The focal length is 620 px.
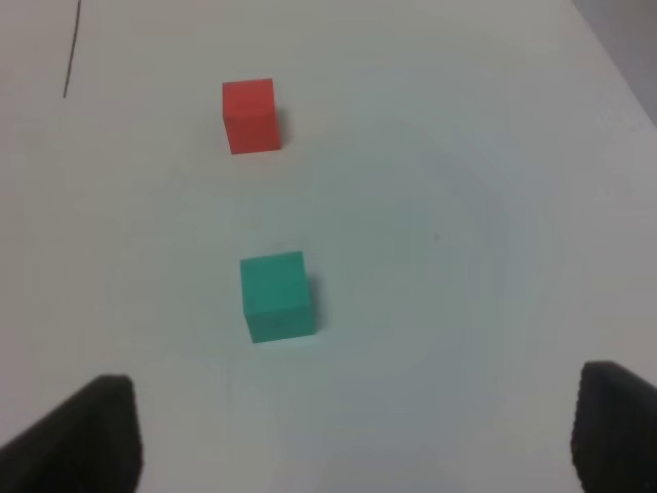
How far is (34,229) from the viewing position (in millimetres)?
466

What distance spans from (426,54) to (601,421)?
537mm

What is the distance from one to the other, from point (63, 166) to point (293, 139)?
18.6 cm

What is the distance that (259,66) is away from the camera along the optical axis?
0.59 meters

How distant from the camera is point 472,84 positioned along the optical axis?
22.46 inches

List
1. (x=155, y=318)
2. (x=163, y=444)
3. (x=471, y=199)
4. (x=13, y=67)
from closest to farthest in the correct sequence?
(x=163, y=444) → (x=155, y=318) → (x=471, y=199) → (x=13, y=67)

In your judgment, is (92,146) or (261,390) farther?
(92,146)

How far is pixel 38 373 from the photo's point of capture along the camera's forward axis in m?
0.39

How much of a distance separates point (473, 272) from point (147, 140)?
11.38 inches

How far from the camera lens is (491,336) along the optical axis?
40.9 cm

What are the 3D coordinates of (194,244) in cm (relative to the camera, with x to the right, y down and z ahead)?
(-9.9, -0.2, 45.7)

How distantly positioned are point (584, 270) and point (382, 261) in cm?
14.1

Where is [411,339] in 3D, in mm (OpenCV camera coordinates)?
(52, 60, 407)

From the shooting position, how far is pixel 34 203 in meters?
0.48

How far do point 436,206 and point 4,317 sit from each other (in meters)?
0.31

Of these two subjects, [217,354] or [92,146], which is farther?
[92,146]

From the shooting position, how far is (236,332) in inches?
16.18

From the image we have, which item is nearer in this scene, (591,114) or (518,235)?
(518,235)

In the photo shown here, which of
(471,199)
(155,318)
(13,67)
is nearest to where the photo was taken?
(155,318)

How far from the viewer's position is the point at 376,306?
0.42 meters

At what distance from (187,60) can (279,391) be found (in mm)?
355

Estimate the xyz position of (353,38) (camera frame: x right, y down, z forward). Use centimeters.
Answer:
(2.2, -20.5, 61.7)

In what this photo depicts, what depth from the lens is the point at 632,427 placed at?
0.323 feet
